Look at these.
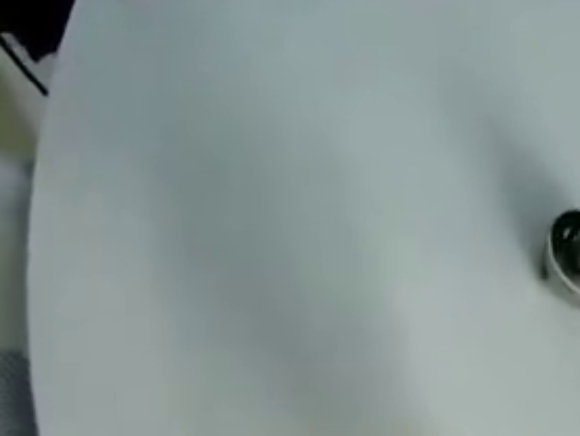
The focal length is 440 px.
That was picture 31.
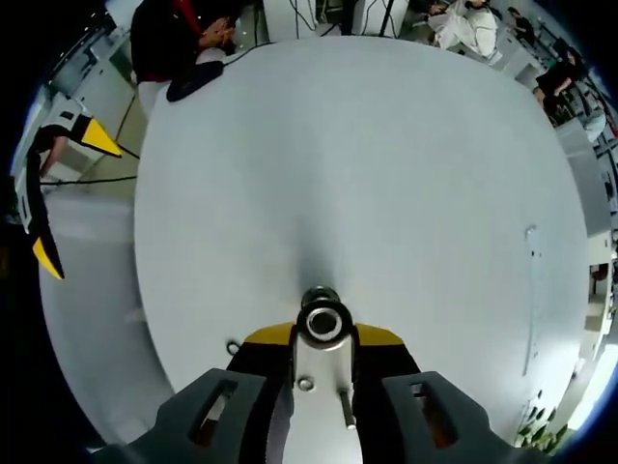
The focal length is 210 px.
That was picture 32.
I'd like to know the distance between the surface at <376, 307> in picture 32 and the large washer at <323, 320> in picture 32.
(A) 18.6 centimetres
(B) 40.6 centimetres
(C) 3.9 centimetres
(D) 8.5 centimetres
(D)
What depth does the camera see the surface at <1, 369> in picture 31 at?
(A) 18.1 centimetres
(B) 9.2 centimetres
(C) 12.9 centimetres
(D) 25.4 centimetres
(A)
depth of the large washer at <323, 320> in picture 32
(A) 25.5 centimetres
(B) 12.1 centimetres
(B)
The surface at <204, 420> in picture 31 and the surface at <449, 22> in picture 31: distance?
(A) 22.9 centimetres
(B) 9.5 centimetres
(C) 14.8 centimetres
(A)
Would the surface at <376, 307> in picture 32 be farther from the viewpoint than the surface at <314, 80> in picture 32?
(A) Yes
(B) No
(B)
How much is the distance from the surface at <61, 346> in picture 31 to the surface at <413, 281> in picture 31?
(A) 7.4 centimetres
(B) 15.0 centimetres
(B)
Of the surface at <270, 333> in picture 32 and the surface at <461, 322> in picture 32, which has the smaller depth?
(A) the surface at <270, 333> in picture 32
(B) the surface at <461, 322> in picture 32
(A)
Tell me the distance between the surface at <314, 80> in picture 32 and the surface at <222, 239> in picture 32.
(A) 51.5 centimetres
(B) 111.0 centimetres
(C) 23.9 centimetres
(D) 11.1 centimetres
(C)
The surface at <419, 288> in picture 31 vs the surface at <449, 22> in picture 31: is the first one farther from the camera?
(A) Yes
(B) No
(B)
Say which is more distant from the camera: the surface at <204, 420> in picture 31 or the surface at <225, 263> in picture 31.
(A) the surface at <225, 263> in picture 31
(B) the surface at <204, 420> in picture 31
(A)
